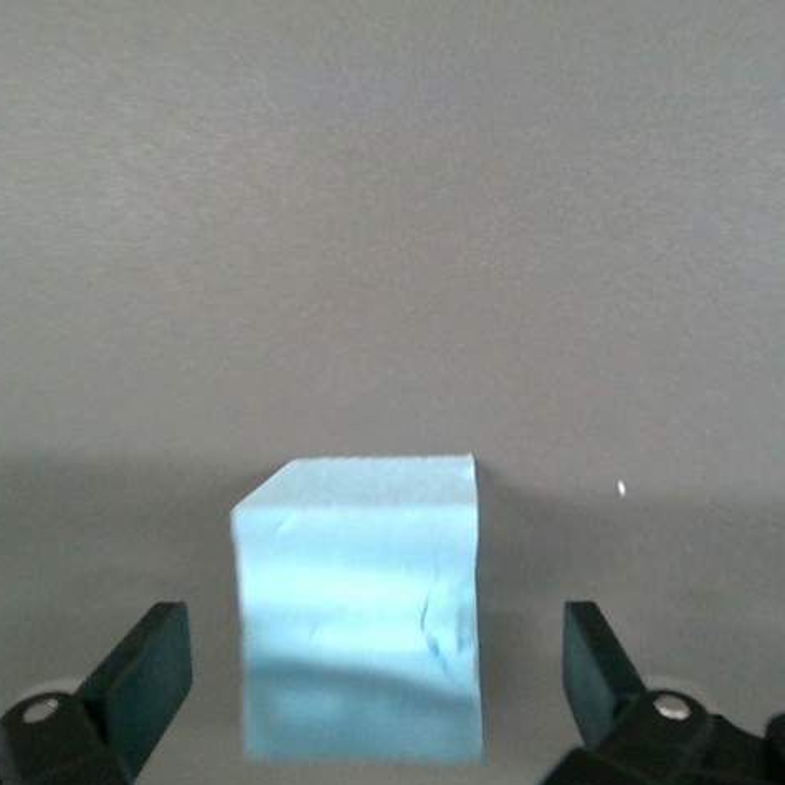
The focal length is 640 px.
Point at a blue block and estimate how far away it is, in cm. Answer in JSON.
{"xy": [356, 546], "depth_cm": 14.5}
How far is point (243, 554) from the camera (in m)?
0.15
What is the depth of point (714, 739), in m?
0.10
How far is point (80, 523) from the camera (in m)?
0.21
